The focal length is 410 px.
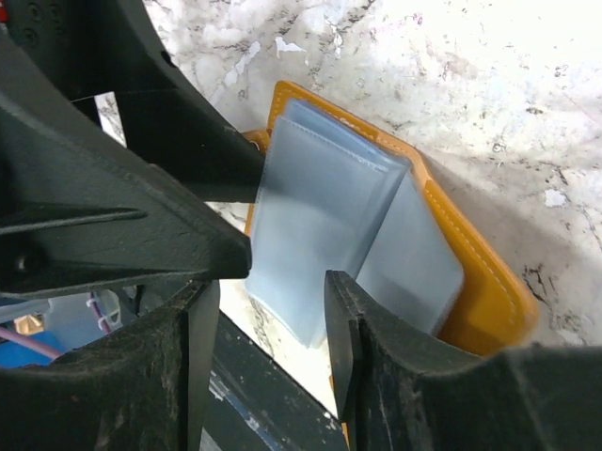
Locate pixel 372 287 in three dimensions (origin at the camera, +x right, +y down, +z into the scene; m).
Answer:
(0.028, 0.024, 0.160)

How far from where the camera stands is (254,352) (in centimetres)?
26.6

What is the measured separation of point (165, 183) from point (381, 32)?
0.099m

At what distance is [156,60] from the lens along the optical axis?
166mm

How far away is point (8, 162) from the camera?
0.395 feet

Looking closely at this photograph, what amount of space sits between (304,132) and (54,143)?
92 mm

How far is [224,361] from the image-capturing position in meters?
0.297

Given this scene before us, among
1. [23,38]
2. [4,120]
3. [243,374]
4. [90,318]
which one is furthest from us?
[90,318]

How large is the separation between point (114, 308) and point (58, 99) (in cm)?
37.6

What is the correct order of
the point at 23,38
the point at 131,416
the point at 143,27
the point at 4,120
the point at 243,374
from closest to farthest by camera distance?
the point at 131,416 → the point at 4,120 → the point at 23,38 → the point at 143,27 → the point at 243,374

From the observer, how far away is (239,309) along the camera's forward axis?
26.7 centimetres

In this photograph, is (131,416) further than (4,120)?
No

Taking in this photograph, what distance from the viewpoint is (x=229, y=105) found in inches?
9.01

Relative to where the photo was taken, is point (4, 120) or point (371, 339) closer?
point (371, 339)

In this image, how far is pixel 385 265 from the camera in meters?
0.155

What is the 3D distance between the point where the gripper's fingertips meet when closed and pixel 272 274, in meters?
0.050

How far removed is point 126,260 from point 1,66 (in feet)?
0.211

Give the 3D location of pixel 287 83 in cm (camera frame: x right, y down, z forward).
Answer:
(-0.6, -6.5, 18.7)

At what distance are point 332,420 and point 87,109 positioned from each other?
0.199m

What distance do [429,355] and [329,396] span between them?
0.540 feet

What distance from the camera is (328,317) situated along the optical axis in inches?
5.49

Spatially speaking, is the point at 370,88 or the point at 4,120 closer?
the point at 4,120

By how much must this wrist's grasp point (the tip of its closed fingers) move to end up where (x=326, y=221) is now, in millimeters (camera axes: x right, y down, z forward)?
(21, -21, 19)

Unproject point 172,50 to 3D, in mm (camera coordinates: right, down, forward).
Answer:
(-82, -112, 257)

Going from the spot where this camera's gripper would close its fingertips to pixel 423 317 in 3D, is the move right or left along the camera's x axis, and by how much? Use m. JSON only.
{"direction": "right", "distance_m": 0.053}

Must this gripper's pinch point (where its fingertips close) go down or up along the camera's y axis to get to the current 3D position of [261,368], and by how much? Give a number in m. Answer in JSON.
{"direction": "down", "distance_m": 0.074}

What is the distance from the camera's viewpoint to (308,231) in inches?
6.92
